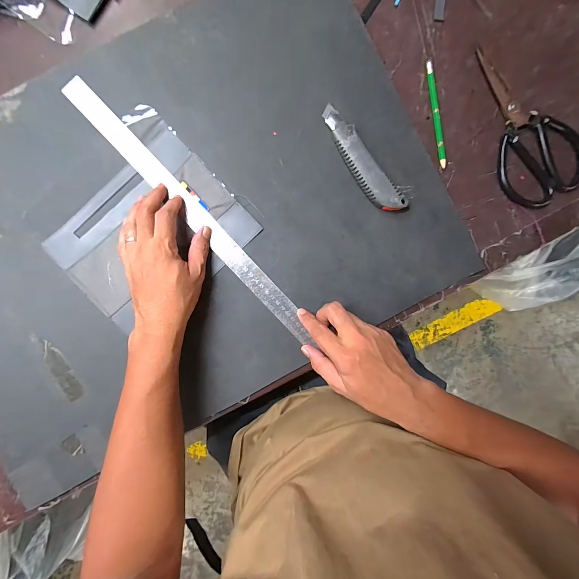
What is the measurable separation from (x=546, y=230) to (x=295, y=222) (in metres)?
0.335

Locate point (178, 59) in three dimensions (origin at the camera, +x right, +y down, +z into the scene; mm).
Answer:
(-142, -295, 370)

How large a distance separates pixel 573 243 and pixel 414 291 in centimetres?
106.6

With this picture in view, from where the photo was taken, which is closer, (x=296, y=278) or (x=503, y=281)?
(x=296, y=278)

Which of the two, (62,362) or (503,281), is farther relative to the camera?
(503,281)

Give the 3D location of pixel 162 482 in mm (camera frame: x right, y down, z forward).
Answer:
(-131, 198, 297)

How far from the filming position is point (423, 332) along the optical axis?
1188mm

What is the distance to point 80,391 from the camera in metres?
0.371

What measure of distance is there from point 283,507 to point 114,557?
155 millimetres

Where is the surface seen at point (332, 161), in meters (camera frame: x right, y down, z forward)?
(0.056, -0.164, 0.368)

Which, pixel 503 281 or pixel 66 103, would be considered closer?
pixel 66 103

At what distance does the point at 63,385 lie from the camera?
371 millimetres

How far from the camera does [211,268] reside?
0.374 m

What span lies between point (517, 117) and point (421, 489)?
0.454m

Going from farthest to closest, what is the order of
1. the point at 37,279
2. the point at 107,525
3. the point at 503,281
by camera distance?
the point at 503,281 > the point at 37,279 > the point at 107,525

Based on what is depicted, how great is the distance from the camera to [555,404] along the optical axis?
3.982 ft

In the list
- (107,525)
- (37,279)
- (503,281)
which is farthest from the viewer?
(503,281)

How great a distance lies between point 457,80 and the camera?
1.247 feet

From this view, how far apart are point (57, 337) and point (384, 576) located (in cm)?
42.8

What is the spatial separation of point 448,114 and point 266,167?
0.826ft

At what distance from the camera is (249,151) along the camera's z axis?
37.3 cm

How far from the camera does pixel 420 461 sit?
291mm

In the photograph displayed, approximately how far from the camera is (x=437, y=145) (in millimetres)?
376
